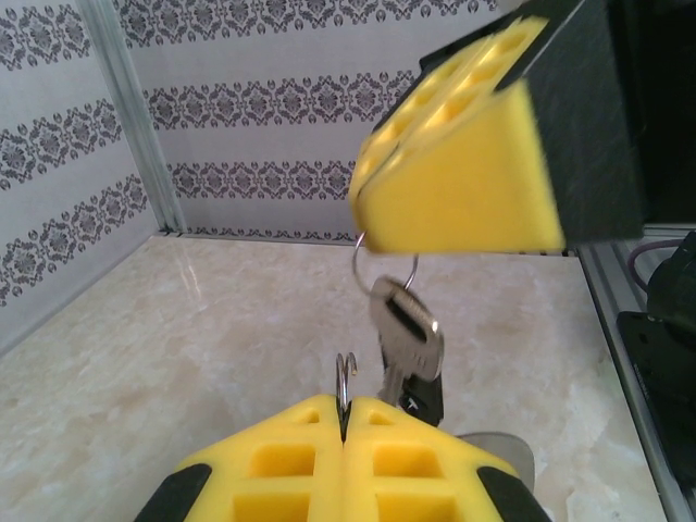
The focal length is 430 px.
**Question:** What's the spatial distance between the keys at (408, 337) and the surface at (458, 41)? Reply in plain English.
**Answer:** About 0.102 metres.

